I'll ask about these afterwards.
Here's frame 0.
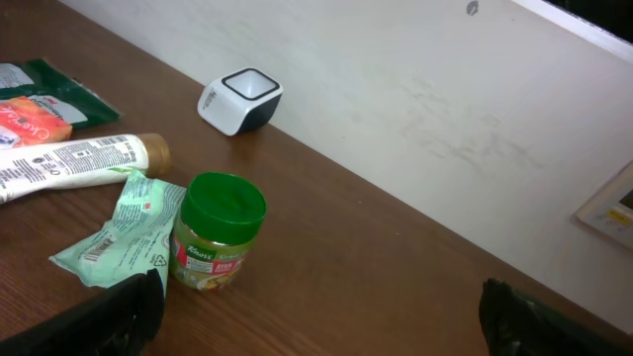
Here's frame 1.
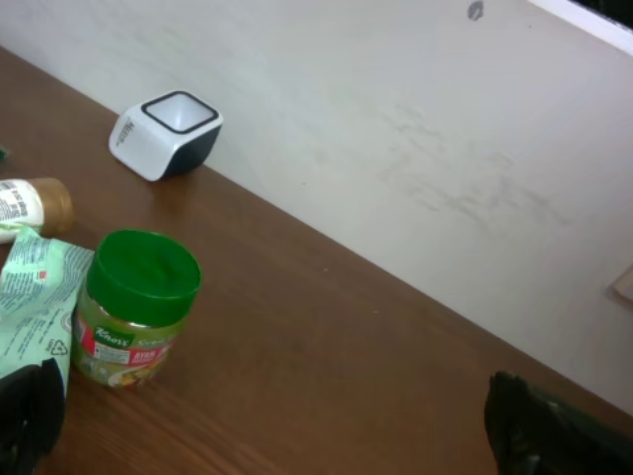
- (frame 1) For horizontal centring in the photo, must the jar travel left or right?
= right
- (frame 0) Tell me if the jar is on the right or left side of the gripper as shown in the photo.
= left
